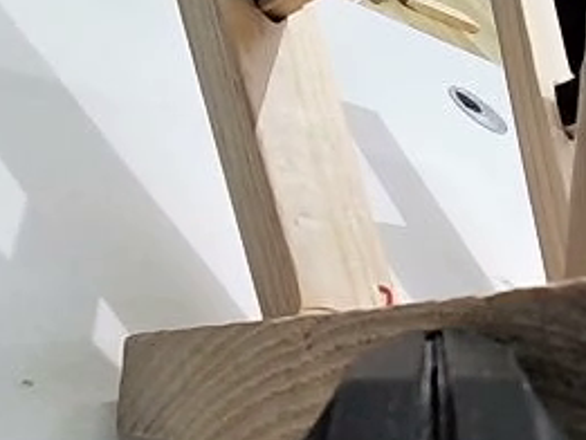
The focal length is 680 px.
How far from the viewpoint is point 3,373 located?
0.172 metres

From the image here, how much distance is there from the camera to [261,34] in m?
0.173

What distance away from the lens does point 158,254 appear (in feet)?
0.756

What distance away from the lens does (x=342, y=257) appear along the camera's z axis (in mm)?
169

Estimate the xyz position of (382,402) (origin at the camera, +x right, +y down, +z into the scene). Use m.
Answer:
(0.010, 0.020, 0.073)

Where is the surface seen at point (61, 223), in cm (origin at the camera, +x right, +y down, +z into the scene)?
(-6.6, 0.3, 22.2)

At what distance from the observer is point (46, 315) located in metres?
0.192

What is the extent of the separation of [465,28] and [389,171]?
490 mm

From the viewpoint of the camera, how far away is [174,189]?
0.861 feet

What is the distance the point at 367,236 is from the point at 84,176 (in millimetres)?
109

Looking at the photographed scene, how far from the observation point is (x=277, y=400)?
13.0cm

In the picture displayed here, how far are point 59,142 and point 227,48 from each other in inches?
4.14

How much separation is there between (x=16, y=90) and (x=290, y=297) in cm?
14.9

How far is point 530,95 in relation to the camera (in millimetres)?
275

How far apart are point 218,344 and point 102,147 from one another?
137 mm

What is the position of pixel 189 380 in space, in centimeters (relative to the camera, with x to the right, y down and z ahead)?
(-2.2, 3.5, 15.2)

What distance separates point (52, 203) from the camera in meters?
0.227
